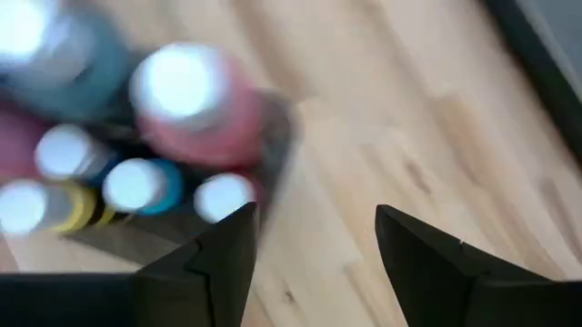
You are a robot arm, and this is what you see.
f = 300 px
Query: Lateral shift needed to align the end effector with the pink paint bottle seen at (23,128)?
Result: Maybe 157 mm to the left.
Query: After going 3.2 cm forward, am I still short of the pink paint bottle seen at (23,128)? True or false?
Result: true
